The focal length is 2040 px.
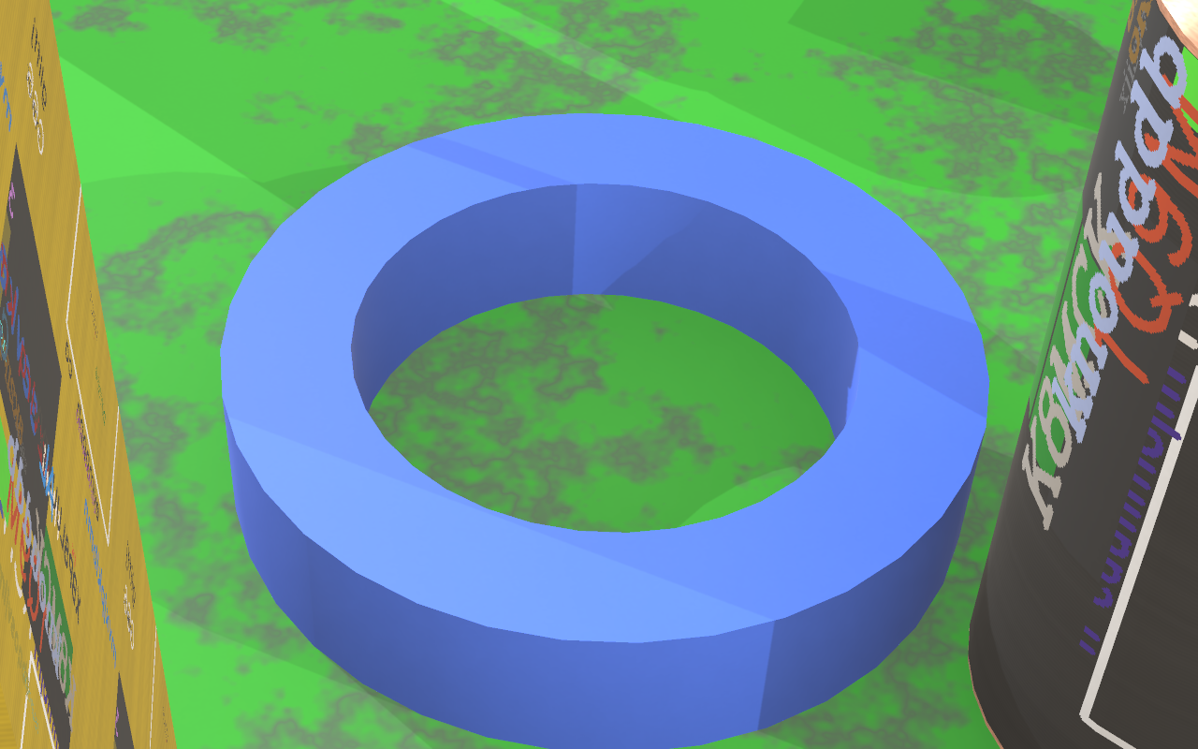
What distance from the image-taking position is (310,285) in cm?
31.2

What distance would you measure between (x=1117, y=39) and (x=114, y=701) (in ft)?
0.924

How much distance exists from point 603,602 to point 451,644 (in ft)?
0.069

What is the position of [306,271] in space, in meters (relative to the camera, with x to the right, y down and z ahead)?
(-0.045, -0.016, 0.314)

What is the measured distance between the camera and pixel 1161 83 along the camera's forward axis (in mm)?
209

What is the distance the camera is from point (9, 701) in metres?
0.141

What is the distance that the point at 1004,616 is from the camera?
0.886 feet

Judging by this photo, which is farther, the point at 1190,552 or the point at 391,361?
the point at 391,361

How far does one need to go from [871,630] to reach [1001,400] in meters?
0.065

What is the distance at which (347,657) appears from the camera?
0.940ft

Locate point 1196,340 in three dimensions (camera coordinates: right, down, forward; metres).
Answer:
(0.063, -0.004, 0.216)

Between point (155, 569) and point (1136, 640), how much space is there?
0.141 m

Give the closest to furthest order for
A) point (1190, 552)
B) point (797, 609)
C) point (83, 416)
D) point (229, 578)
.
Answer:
point (83, 416)
point (1190, 552)
point (797, 609)
point (229, 578)

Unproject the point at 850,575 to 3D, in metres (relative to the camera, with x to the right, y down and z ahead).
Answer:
(0.034, 0.027, 0.274)

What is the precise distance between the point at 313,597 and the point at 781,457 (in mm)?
81

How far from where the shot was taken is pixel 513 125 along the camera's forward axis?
1.125 ft

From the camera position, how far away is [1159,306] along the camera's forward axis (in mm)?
219

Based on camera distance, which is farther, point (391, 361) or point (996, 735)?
point (391, 361)

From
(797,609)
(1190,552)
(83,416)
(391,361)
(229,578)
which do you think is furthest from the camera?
(391,361)

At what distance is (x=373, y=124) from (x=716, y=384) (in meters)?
0.091

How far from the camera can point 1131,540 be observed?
0.779ft

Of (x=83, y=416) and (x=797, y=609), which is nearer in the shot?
(x=83, y=416)

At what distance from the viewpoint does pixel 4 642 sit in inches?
5.50
